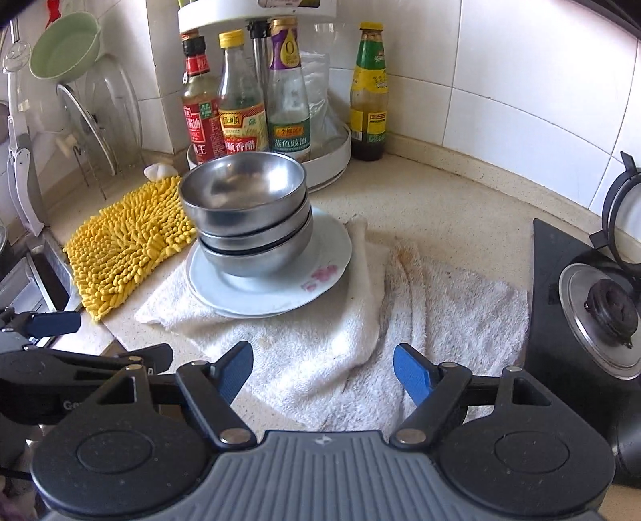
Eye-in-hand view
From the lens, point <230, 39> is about 266 millimeters away.
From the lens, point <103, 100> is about 387 millimeters away.
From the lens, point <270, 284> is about 278 millimeters away.
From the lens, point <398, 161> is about 538 millimeters away.
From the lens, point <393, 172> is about 507 millimeters away.
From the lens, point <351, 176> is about 490 millimeters away.
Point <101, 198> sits 496 millimeters from the camera.
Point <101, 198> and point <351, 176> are 525 millimeters apart.
